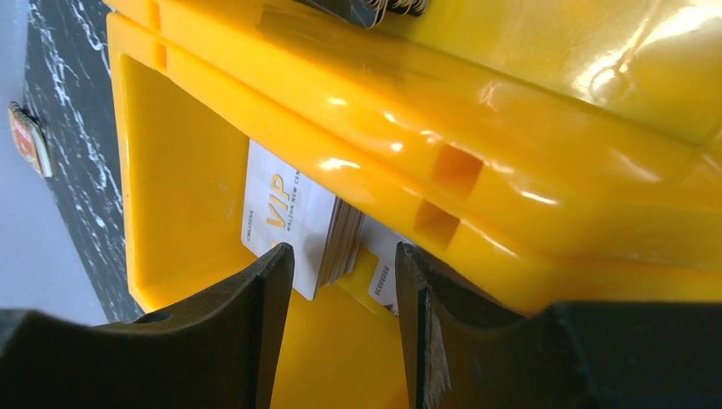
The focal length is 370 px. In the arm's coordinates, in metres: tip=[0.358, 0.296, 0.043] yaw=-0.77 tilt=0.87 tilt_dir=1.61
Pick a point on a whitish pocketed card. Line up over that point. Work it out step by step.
Whitish pocketed card: at (287, 202)
Where the gripper would land: (342, 252)
Offset right in the image ≈ -0.023 m
Offset up in the image ≈ 0.018 m
Image right, in the arm's axes = (cos(yaw), sin(yaw)) = (cos(-0.77), sin(-0.77)) = (0.718, -0.696)
Image up, in the arm's axes = (-sin(yaw), cos(yaw)) = (0.696, 0.718)
Move = offset right * image right + offset up * image up = -0.023 * (0.718, -0.696) + 0.018 * (0.696, 0.718) = (-0.004, 0.029) m
Goal = tip + move = (0.358, 0.296) + (-0.004, 0.029) = (0.354, 0.325) m
Distance to move = sqrt((-0.004)^2 + 0.029^2) = 0.029 m
Lined up before the move (within 0.02 m)? 0.029 >= 0.02, so no
